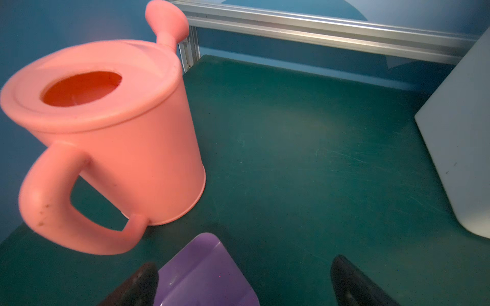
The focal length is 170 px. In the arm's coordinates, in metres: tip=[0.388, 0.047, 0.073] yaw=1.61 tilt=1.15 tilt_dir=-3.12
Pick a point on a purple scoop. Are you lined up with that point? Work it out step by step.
Purple scoop: at (201, 278)
Where the gripper would land if lowered vertically: (238, 280)
Error right in the picture ≈ -0.027 m
Error up in the picture ≈ 0.001 m
Picture right, in the arm's axes = (cos(yaw), sin(yaw)) = (cos(1.61), sin(1.61)) = (-0.039, 0.999)
Picture up, in the arm's axes = (-sin(yaw), cos(yaw)) = (-0.999, -0.039)
Move = error right × picture right + error up × picture up = -0.027 × (-0.039, 0.999) + 0.001 × (-0.999, -0.039) = (0.000, -0.027) m
Target = tip + move = (0.388, 0.047) + (0.000, -0.027) = (0.388, 0.020) m
Distance to move = √(0.000² + (-0.027)²) = 0.027 m
Lined up (within 0.02 m)? 0.027 ≥ 0.02, so no
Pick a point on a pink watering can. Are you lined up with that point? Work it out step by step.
Pink watering can: at (140, 144)
Where the gripper would land if lowered vertically: (238, 280)
Error right in the picture ≈ -0.058 m
Error up in the picture ≈ 0.051 m
Picture right, in the arm's axes = (cos(yaw), sin(yaw)) = (cos(1.61), sin(1.61)) = (-0.039, 0.999)
Picture up, in the arm's axes = (-sin(yaw), cos(yaw)) = (-0.999, -0.039)
Move = error right × picture right + error up × picture up = -0.058 × (-0.039, 0.999) + 0.051 × (-0.999, -0.039) = (-0.049, -0.060) m
Target = tip + move = (0.388, 0.047) + (-0.049, -0.060) = (0.339, -0.013) m
Distance to move = √((-0.049)² + (-0.060)²) = 0.077 m
Lined up (within 0.02 m)? 0.077 ≥ 0.02, so no
